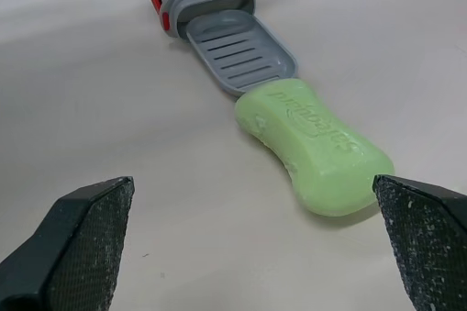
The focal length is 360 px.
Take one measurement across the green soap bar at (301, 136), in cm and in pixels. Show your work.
Physical span ≈ 8.5 cm
Edges: (254, 89), (369, 204)
Apparent span = √((369 - 254)² + (204 - 89)²) = 163 px
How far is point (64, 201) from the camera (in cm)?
7.5
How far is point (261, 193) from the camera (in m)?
0.179
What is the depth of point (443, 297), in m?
0.072
